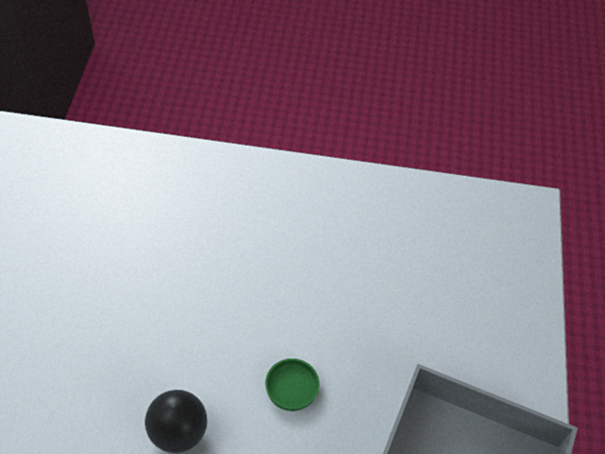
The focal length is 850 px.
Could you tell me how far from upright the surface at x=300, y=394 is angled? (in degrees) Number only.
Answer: 90
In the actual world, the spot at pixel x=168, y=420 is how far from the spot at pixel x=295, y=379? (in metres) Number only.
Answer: 0.140
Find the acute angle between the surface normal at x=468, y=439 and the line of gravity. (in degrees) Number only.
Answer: 0
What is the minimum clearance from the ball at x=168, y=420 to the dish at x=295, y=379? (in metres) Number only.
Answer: 0.064
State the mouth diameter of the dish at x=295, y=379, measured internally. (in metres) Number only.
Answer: 0.048
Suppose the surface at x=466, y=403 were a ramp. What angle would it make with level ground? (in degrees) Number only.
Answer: 90
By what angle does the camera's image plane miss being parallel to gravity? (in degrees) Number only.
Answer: 56
